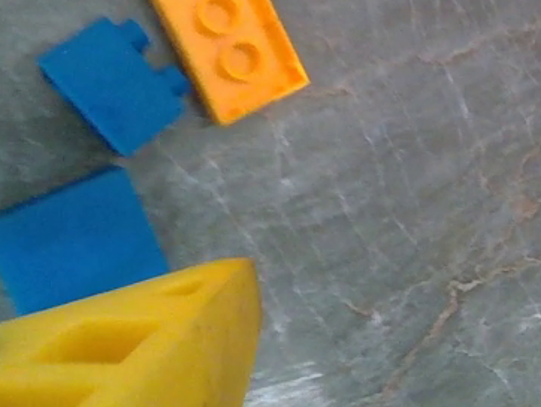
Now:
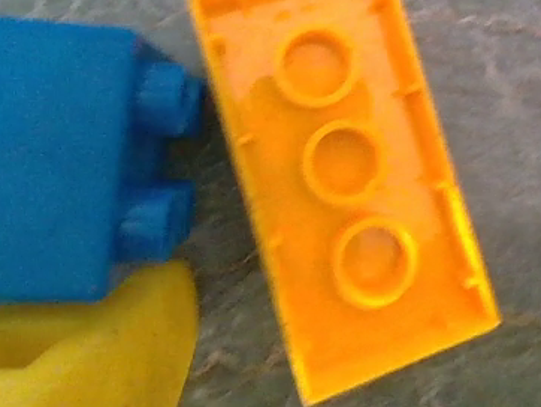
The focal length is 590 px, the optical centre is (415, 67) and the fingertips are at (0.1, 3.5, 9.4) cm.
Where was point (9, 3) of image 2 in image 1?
out of view
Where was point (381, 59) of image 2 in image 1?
out of view
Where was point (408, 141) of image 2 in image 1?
[251, 2]
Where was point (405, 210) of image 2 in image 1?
[254, 34]
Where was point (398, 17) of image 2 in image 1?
out of view
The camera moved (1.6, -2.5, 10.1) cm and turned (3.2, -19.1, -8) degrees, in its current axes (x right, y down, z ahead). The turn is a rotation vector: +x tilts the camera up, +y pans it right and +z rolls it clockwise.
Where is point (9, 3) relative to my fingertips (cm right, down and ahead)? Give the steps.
In image 1: out of view, so can't triangulate
Depth by eye ~ 9.5 cm
Right of the camera = (x - centre x) * depth / focal length = (9 - 415) * 9.5 / 590 = -6.5 cm
Down from the camera = (y - centre y) * depth / focal length = (3 - 67) * 9.5 / 590 = -1.0 cm
Offset = (right, down, depth) - fingertips = (-6.5, -1.0, 9.5) - (0.1, 3.5, 9.4) = (-6.6, -4.5, 0.1) cm
If I closed now, would that point be between the fingertips? no
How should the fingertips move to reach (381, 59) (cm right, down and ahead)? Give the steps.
In image 1: out of view, so can't triangulate
Depth by eye ~ 9.7 cm
Right of the camera = (x - centre x) * depth / focal length = (381 - 415) * 9.7 / 590 = -0.6 cm
Down from the camera = (y - centre y) * depth / focal length = (59 - 67) * 9.7 / 590 = -0.1 cm
Offset = (right, down, depth) - fingertips = (-0.6, -0.1, 9.7) - (0.1, 3.5, 9.4) = (-0.7, -3.6, 0.3) cm
If I closed now, would that point be between the fingertips? no
